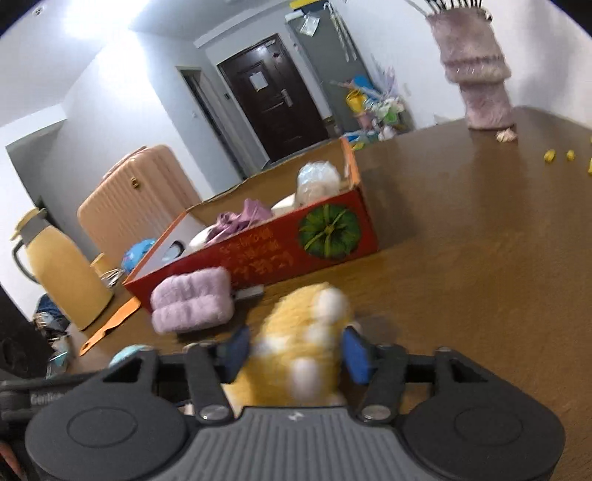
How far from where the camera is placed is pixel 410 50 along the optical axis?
995 mm

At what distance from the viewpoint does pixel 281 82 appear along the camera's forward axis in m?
3.75

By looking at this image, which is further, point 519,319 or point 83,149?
point 83,149

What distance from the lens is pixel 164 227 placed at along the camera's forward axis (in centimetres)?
56.5

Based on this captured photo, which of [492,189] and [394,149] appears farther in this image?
[394,149]

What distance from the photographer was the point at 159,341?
310mm

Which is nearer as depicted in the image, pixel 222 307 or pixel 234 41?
pixel 222 307

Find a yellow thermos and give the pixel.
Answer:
(56,270)

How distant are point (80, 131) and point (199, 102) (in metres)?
1.65

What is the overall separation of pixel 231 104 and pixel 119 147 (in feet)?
7.35

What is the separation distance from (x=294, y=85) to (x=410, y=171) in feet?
14.49

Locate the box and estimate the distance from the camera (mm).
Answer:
(266, 255), 267 mm

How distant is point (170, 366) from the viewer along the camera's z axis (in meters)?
0.08

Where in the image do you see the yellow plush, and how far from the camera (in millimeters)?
(303, 333), 130 millimeters

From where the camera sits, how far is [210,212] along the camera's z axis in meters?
0.50

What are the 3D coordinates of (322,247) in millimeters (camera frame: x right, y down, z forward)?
(23, -19, 255)

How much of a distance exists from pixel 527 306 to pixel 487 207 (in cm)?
13.3

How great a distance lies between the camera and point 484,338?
0.14 meters

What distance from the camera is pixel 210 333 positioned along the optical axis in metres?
0.28

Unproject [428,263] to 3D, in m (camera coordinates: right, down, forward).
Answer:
(0.110, -0.003, 0.213)

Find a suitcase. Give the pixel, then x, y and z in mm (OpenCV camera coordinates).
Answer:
(133, 200), at (-367, -151, 527)
